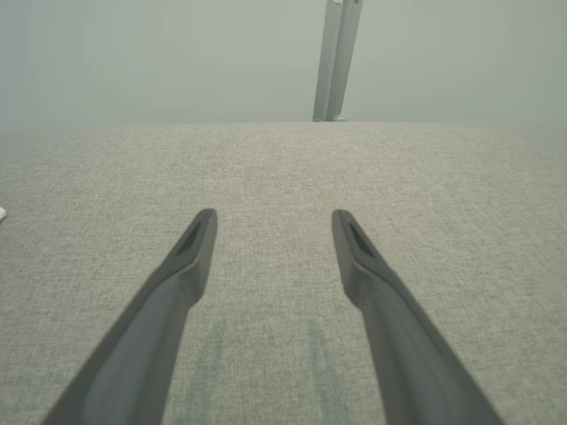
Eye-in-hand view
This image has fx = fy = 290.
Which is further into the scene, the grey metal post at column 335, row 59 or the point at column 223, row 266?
The grey metal post at column 335, row 59

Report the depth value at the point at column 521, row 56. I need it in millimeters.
629 mm

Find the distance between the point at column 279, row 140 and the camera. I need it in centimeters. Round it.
30 cm

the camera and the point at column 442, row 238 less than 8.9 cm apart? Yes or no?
No

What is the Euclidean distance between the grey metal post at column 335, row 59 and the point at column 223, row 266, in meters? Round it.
0.56 m

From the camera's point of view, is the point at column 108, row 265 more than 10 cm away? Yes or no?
Yes

